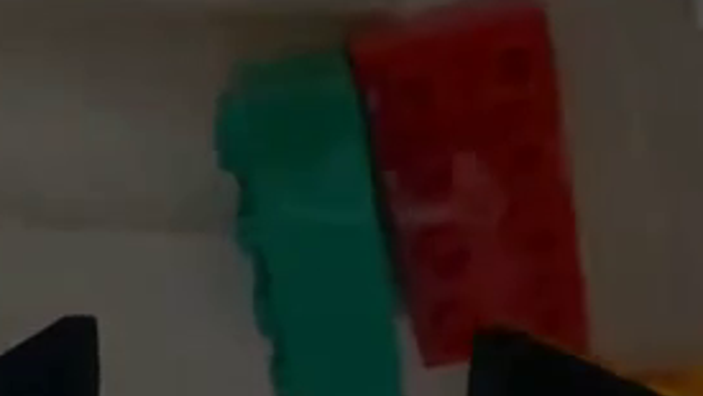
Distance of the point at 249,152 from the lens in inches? I'd estimate 5.2 inches.
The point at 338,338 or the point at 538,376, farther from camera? The point at 338,338 is the farther one.
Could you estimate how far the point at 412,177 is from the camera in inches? Depth: 5.7 inches.
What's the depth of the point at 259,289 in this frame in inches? It's roughly 5.7 inches from the lens.
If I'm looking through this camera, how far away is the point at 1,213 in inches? It's roughly 6.4 inches from the lens.
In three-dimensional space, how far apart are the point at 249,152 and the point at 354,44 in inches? Somewhere around 1.1 inches.
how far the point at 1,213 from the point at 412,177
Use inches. They're about 3.3 inches apart.
